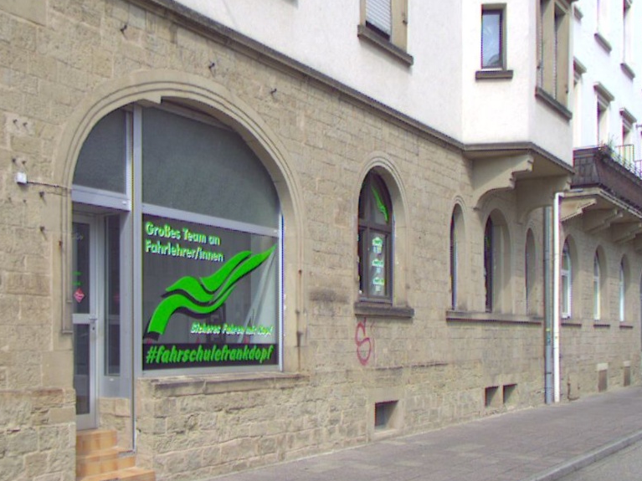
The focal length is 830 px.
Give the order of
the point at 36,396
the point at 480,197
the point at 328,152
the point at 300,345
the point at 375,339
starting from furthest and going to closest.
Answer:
the point at 480,197
the point at 375,339
the point at 328,152
the point at 300,345
the point at 36,396

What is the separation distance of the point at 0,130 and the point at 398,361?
24.1 feet

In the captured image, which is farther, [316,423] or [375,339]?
[375,339]

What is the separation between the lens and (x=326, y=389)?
10.4m

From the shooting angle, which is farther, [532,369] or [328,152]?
[532,369]

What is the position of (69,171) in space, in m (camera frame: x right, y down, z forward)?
(-2.14, -0.57, 6.91)

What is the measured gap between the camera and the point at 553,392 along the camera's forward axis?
18.3 metres

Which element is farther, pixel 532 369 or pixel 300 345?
pixel 532 369

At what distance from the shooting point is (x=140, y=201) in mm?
7929

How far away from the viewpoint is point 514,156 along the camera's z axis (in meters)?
14.9

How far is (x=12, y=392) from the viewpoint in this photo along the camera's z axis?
6.17 meters

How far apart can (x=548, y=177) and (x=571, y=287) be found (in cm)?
505

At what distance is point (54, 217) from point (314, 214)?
4241 mm

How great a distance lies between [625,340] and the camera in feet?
81.7

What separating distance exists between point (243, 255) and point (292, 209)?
3.55 ft

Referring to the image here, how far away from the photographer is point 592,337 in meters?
21.7

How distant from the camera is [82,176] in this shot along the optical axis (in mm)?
7394

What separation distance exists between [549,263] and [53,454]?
14.0 metres

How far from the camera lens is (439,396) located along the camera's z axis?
43.9ft

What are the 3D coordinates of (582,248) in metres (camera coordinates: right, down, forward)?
(6.18, 0.23, 21.27)

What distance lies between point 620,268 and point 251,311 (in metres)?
17.2

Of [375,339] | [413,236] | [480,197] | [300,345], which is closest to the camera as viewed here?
[300,345]

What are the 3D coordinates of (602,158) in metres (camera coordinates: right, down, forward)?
(6.10, -1.67, 19.74)
